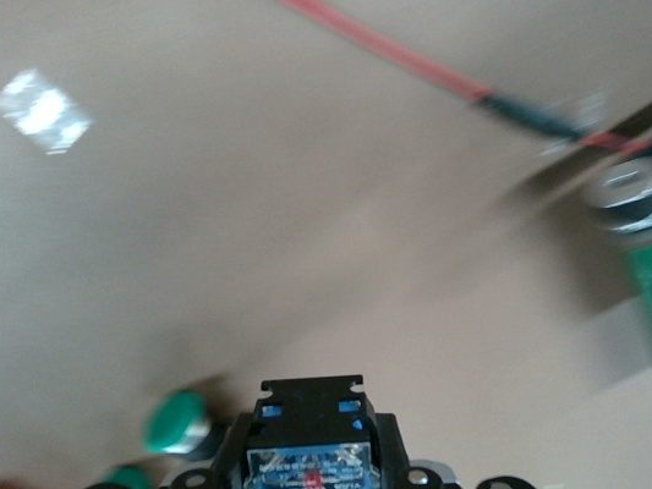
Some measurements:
Give the depth of the point at (x=454, y=312) relative to the camera. Report lengths in inches.
11.3 in
Which object, the point at (x=427, y=225) or the point at (x=469, y=9), has more distance to the camera?
the point at (x=427, y=225)
Need depth of the point at (x=21, y=258) from the camera. Report lengths in inches.
9.8 in
So how far away from us is the point at (x=352, y=263) in this picture (inches)?
10.4 in
Depth reading at the point at (x=25, y=345) (inches)?
10.7 in
How far is the point at (x=173, y=335) from me, looking through this camera (inches)?
11.0 in
Determine the distance from the point at (x=427, y=225) to the point at (x=173, y=335). Report lengths in inches.
6.3 in
How far are the point at (x=454, y=312) and the point at (x=25, y=345) from each other (inches)?
9.9 in
